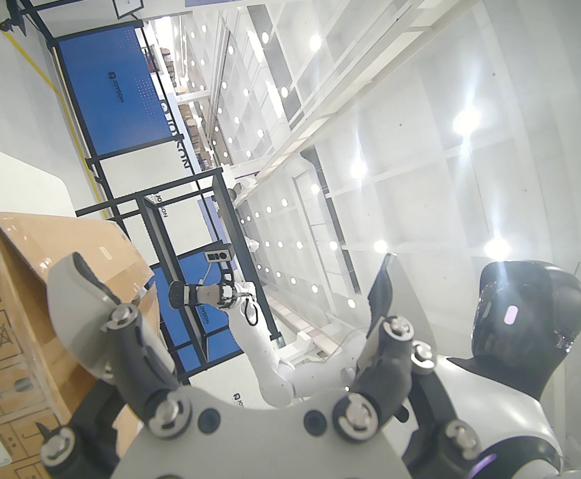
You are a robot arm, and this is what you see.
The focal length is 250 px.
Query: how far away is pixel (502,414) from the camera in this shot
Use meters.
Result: around 0.368 m
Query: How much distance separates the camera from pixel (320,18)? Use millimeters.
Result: around 4134 mm
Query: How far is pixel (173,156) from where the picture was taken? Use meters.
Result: around 3.017 m
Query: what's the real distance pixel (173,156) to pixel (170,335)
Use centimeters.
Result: around 222.6 cm
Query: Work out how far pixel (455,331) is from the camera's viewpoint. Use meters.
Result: around 4.601 m
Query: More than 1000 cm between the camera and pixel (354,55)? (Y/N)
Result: N
